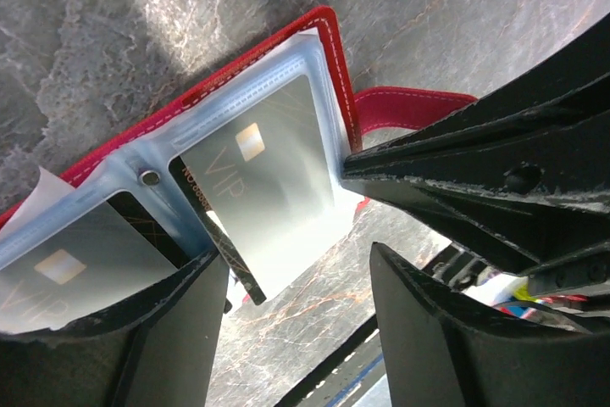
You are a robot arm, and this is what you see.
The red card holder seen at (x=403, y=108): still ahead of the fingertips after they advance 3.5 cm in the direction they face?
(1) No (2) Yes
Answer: 2
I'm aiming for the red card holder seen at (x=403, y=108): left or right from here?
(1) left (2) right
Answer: 2
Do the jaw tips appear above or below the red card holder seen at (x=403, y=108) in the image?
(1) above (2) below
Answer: 2
